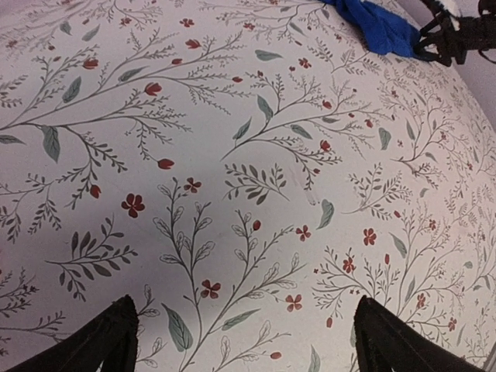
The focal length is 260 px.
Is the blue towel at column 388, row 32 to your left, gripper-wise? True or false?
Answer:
False.
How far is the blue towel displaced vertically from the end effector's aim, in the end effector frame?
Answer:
Up: 6.2 inches.
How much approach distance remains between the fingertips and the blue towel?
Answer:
13.0 inches.
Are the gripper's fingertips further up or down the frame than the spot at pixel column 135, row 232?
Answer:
Down.
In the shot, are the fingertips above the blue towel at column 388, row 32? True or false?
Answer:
False.
